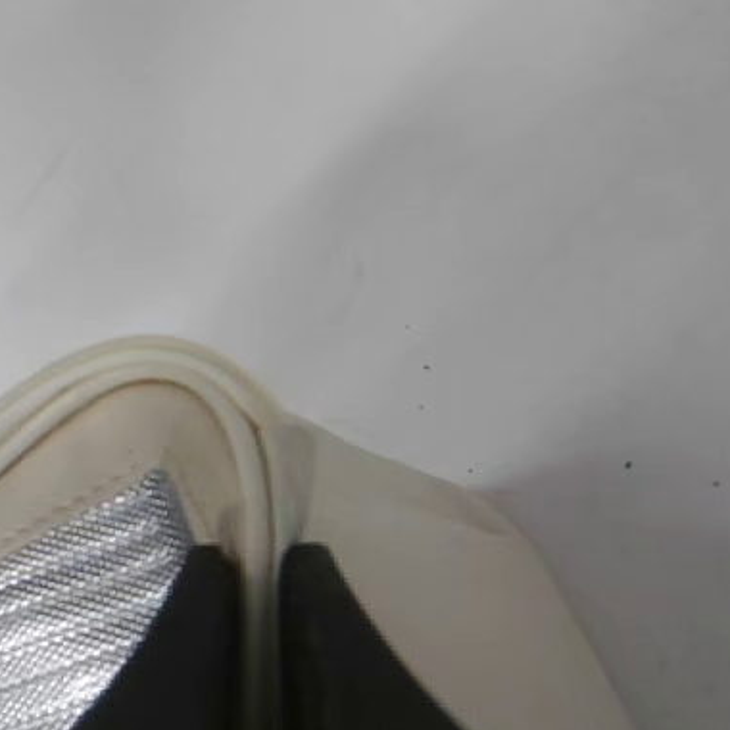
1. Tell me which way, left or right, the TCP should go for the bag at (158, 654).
It's left for the bag at (158, 654).
